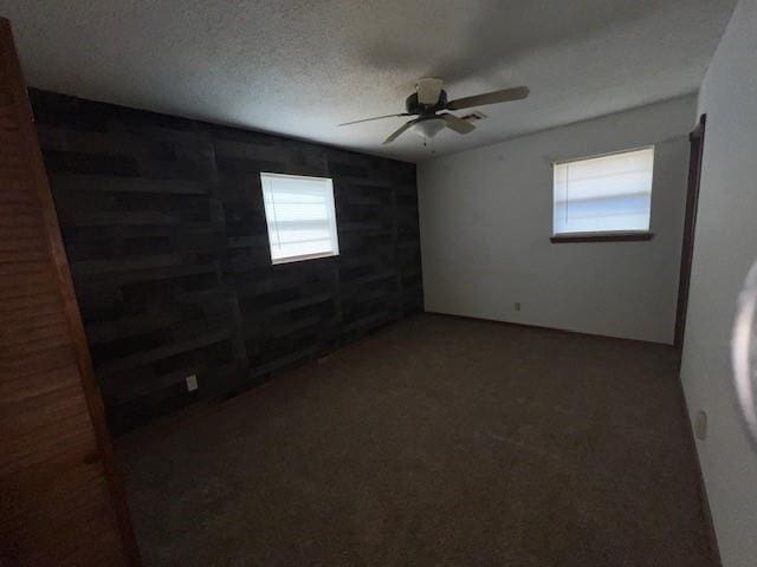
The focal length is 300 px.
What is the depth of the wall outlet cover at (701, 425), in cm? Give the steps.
Edge pixels: (700, 410), (700, 440)
Physical size: about 15.1 cm
Size in pixels = 440 - 410 = 30 px
Depth = focal length * physical size / size in pixels = 300 * 15.1 / 30 = 151.0 cm
